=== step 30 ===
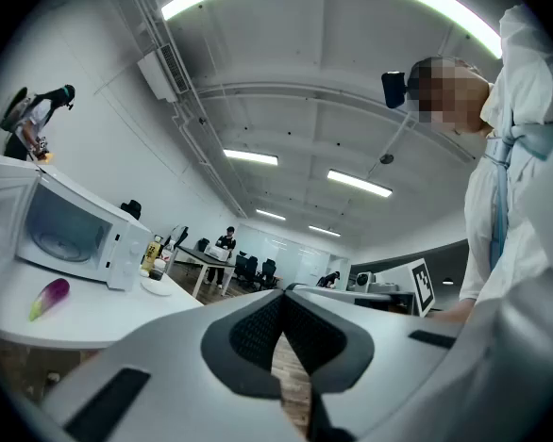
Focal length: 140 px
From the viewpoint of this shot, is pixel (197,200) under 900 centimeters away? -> yes
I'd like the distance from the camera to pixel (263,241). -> 575 centimeters
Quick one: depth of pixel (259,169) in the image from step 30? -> 417 centimeters
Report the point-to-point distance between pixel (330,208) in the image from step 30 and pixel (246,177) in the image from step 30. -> 317 centimeters
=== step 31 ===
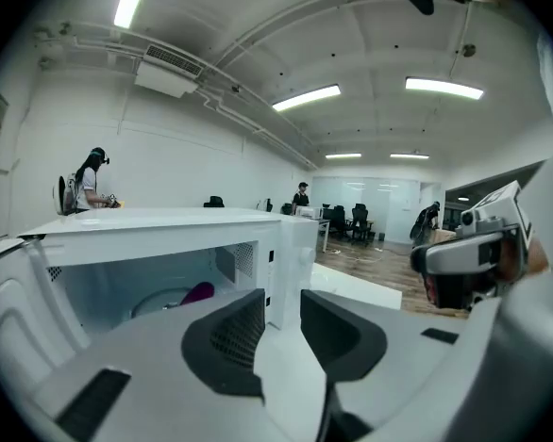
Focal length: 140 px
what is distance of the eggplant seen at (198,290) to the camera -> 28 centimeters
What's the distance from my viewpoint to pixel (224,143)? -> 278 centimeters
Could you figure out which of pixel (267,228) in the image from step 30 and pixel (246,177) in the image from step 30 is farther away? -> pixel (267,228) in the image from step 30
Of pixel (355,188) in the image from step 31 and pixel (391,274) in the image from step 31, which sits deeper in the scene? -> pixel (355,188) in the image from step 31
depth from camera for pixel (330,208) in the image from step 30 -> 485 centimeters
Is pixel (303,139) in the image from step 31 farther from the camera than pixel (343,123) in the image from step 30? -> yes
